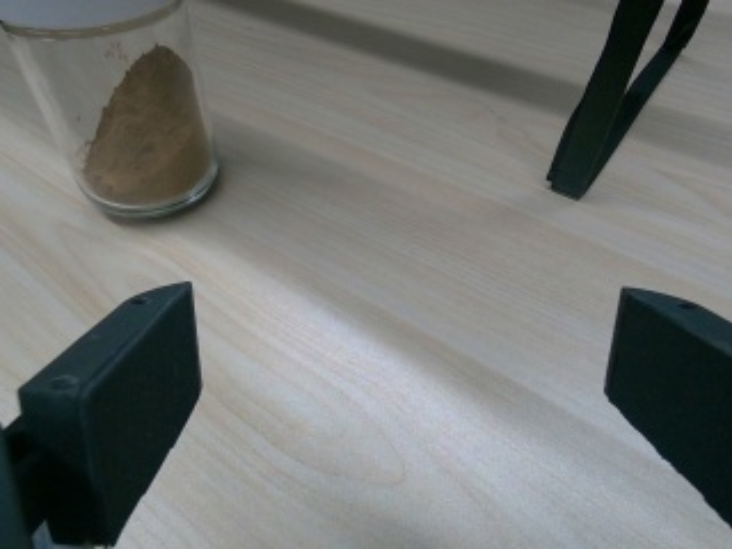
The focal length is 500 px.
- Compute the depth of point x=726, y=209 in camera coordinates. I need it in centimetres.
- 19cm
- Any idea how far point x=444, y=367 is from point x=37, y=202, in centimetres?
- 17cm
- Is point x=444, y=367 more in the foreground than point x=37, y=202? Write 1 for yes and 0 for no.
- 1
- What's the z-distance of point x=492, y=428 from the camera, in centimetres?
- 13cm
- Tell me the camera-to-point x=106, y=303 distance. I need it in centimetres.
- 16cm
